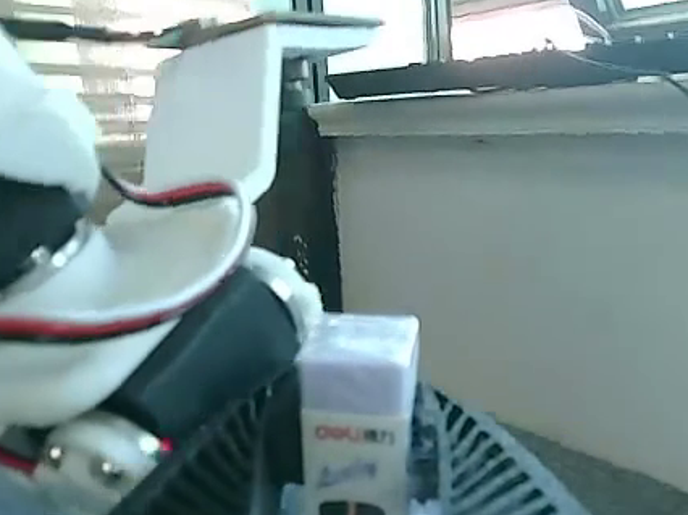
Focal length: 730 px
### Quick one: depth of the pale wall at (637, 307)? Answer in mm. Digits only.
481

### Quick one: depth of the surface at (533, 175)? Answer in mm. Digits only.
528

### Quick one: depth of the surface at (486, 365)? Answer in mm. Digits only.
612

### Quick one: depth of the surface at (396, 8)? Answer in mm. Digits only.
777

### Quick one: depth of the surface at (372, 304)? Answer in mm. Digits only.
728

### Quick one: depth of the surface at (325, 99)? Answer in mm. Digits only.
704

